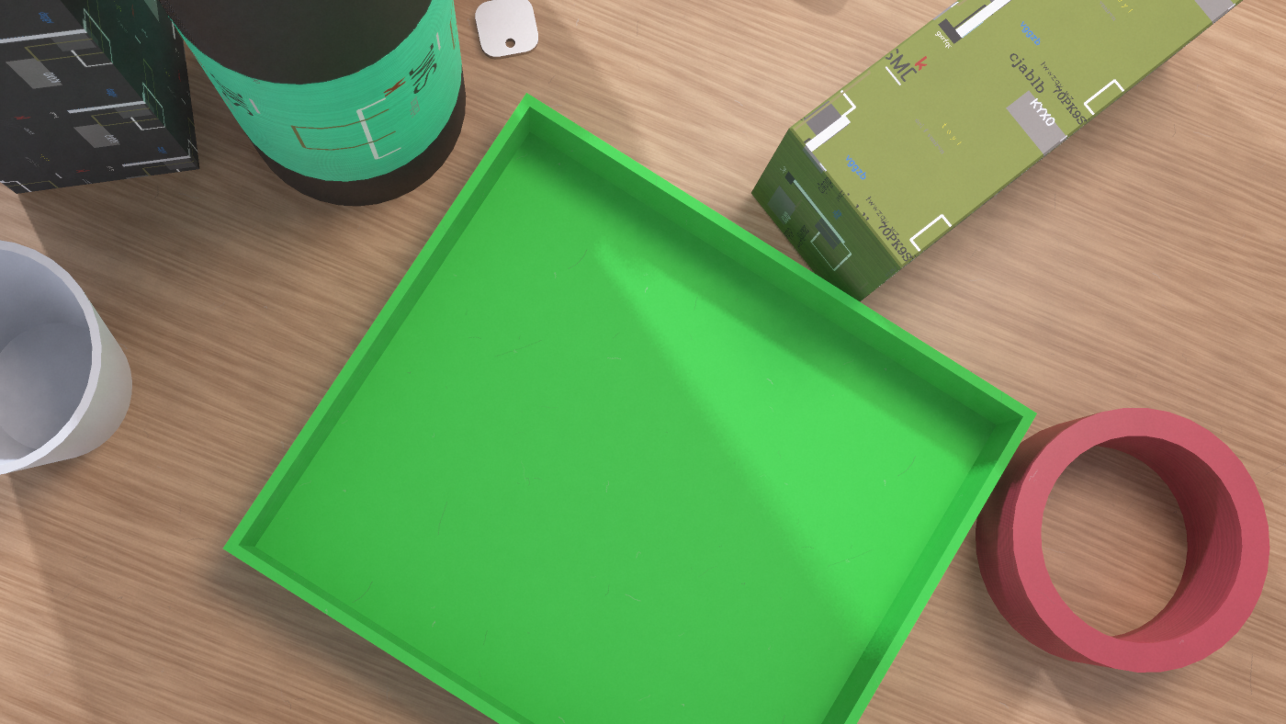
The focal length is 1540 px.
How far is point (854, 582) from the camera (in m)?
0.600
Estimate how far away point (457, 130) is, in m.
0.608
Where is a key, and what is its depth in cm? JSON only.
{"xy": [506, 28], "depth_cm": 62.0}
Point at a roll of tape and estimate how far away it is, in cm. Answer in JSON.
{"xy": [1210, 526], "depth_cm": 59.4}
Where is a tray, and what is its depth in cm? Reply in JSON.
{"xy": [628, 460], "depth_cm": 60.0}
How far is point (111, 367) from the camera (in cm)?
53.4
